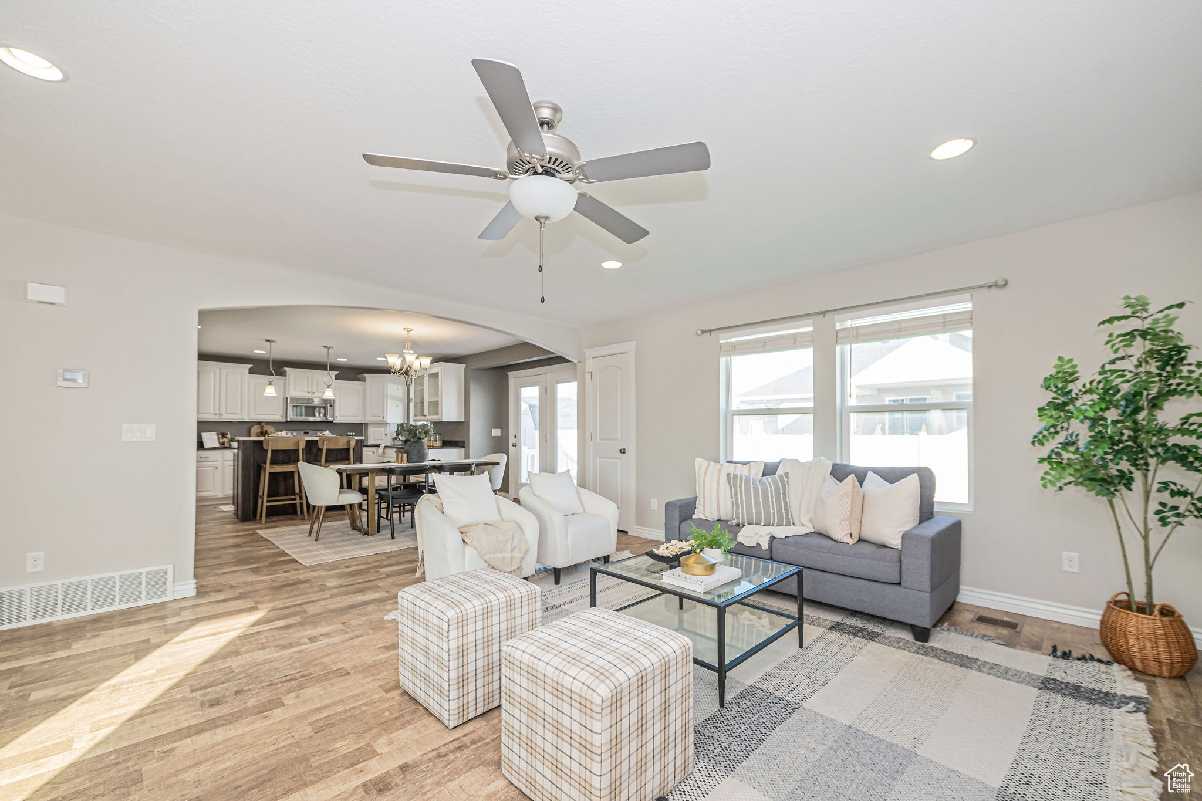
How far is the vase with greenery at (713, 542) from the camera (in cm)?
272.3
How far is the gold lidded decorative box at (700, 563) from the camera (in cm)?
264.8
